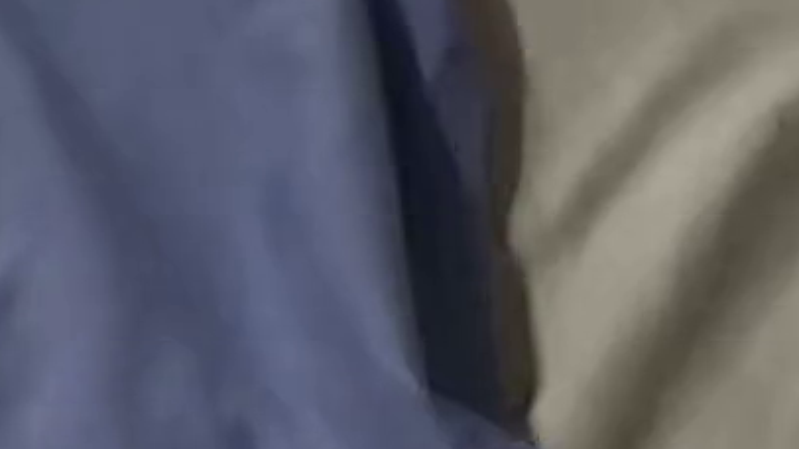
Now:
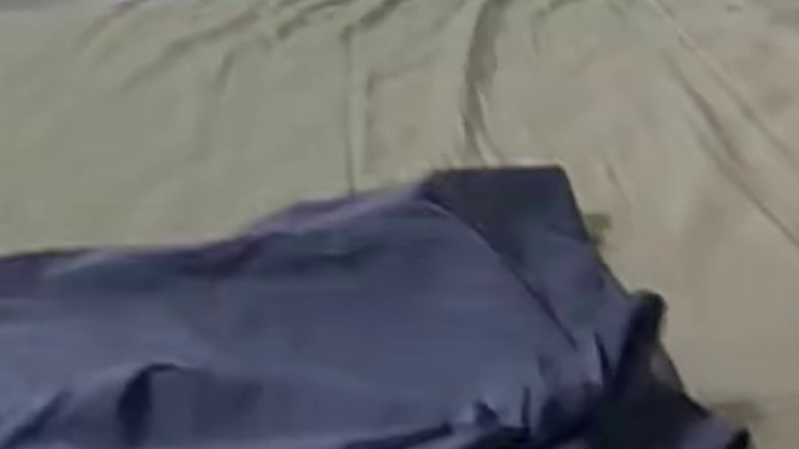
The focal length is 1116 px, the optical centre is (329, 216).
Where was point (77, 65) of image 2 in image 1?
out of view
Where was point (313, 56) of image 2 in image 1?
out of view
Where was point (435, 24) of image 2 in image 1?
out of view
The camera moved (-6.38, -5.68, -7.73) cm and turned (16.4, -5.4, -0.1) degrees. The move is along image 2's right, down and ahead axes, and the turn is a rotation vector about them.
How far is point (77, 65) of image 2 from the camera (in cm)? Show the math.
Match in image 1: out of view, so can't triangulate
Depth ~ 94.7 cm
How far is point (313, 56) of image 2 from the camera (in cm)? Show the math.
Match in image 1: out of view, so can't triangulate
Depth ~ 89.3 cm
